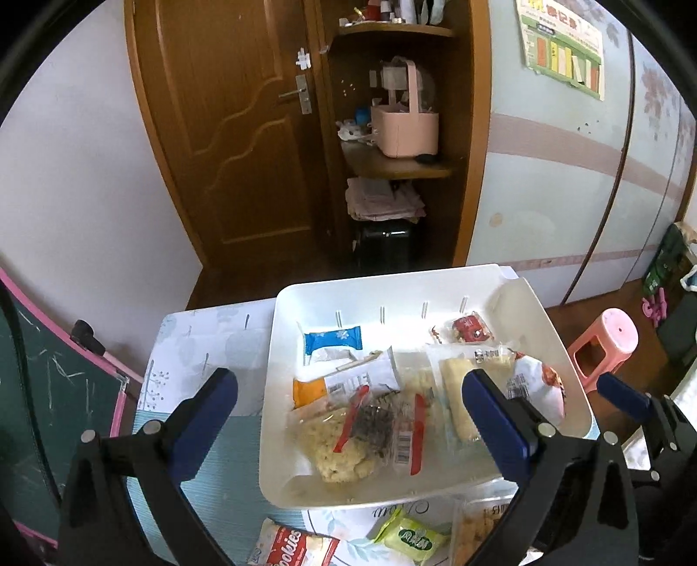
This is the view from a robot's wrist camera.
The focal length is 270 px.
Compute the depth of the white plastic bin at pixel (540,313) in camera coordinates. About 256 mm
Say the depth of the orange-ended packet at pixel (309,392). About 291 mm
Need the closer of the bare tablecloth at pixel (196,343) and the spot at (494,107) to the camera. The bare tablecloth at pixel (196,343)
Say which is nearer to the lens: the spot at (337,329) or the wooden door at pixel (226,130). The spot at (337,329)
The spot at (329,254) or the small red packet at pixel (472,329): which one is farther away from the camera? The spot at (329,254)
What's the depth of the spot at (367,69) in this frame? About 823 mm
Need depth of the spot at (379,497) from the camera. About 210 mm
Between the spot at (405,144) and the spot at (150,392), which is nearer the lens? The spot at (150,392)
